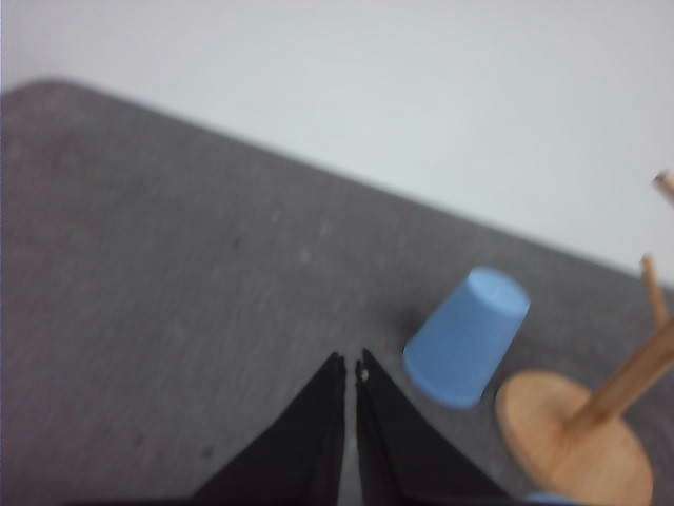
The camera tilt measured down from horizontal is 32 deg.
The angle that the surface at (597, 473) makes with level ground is 3 deg.
